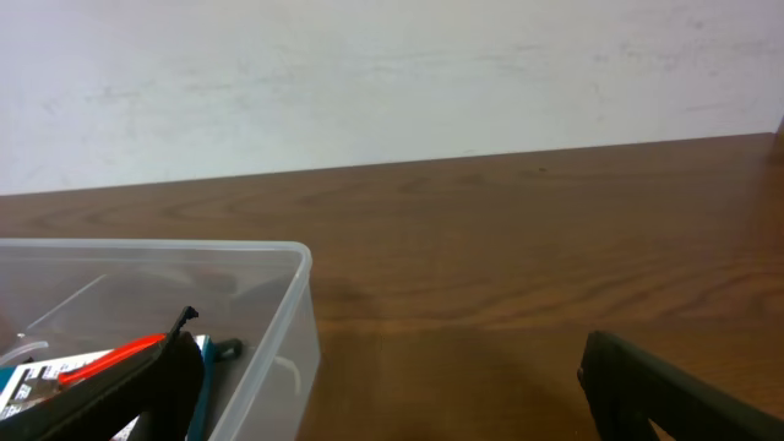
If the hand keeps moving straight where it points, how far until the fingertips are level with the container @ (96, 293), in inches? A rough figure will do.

Roughly 8in.

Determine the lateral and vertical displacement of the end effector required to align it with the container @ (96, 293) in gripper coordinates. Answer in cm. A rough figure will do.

Left: 25cm and down: 13cm.

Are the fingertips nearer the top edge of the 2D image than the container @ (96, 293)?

No.

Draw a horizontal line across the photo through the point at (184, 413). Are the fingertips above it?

Yes.

